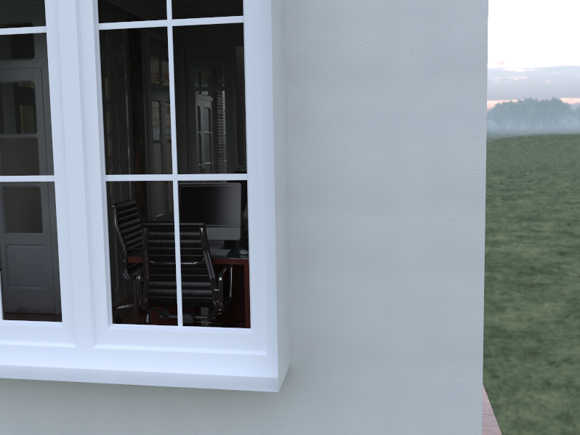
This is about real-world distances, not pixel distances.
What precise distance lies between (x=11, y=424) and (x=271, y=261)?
4.46ft

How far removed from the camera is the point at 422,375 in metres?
2.37

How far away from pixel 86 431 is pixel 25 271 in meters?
3.52

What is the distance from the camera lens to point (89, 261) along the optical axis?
2377 millimetres

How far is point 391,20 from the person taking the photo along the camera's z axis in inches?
87.9

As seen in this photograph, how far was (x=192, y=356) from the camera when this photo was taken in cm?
236

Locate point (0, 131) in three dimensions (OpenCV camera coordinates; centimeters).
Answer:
(-256, -76, 562)

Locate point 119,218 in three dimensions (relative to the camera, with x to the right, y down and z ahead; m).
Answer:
(-1.41, 0.01, 5.30)

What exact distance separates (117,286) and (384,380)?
13.9 ft

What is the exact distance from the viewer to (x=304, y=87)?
2306 millimetres

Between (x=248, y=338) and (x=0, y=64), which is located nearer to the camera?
(x=248, y=338)

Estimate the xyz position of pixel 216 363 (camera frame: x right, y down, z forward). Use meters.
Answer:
(-0.27, 0.53, 2.34)

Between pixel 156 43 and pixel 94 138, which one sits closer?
pixel 94 138

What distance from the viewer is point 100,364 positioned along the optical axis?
7.92ft

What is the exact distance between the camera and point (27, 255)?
5726mm

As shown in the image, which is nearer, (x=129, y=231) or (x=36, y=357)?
(x=36, y=357)

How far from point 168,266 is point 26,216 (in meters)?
2.16

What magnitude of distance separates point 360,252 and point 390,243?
11 cm

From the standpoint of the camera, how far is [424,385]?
238 cm

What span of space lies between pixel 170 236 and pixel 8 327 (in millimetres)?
1715

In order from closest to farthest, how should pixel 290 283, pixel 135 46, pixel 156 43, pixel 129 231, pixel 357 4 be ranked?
pixel 357 4, pixel 290 283, pixel 129 231, pixel 135 46, pixel 156 43

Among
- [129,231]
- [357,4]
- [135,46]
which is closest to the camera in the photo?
[357,4]

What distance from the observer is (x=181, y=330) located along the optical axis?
237cm
